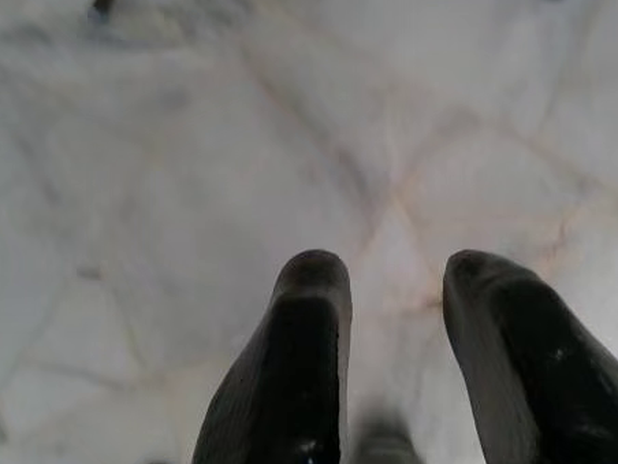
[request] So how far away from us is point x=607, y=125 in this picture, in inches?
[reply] 25.9 in
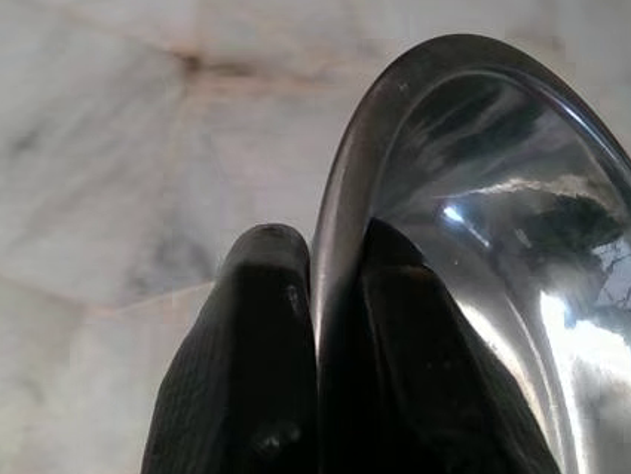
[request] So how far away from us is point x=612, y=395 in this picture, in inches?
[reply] 7.4 in
